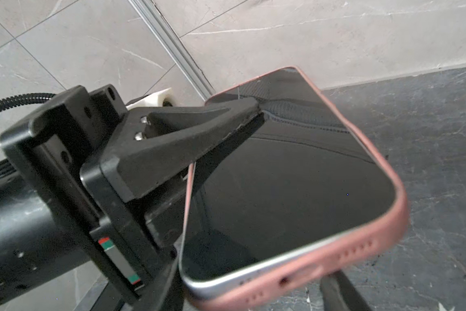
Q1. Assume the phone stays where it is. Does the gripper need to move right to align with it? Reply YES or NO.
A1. YES

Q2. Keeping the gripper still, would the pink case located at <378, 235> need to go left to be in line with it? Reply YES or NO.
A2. YES

